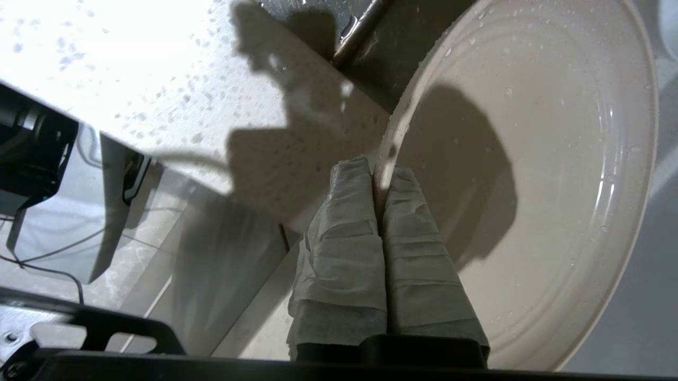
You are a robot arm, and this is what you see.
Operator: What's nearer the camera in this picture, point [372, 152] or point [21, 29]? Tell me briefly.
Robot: Point [21, 29] is in front.
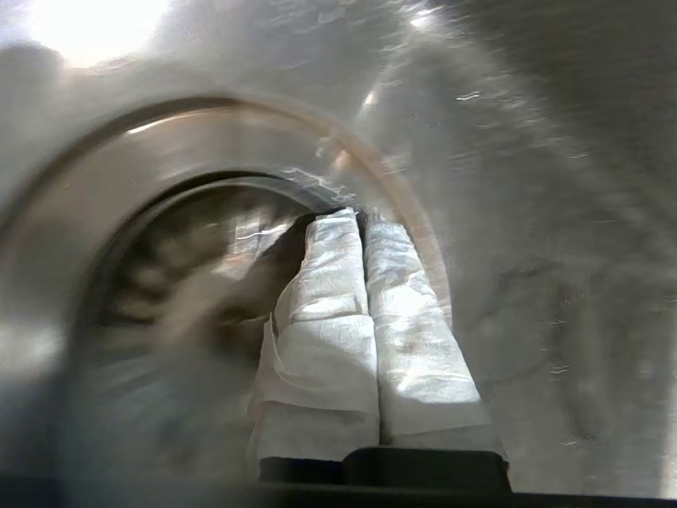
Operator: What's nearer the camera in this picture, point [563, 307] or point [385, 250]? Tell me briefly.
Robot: Point [385, 250] is in front.
